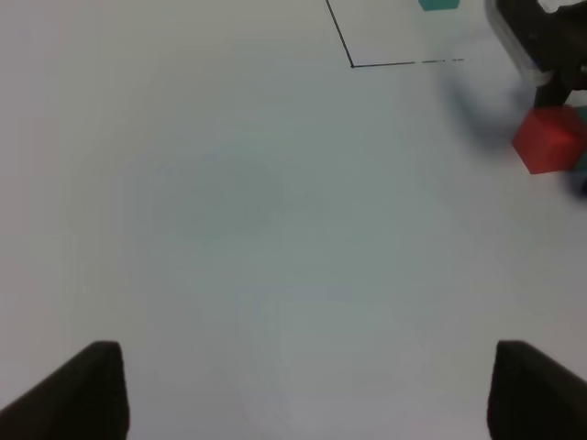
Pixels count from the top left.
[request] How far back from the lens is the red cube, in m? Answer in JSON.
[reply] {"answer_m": 0.377}
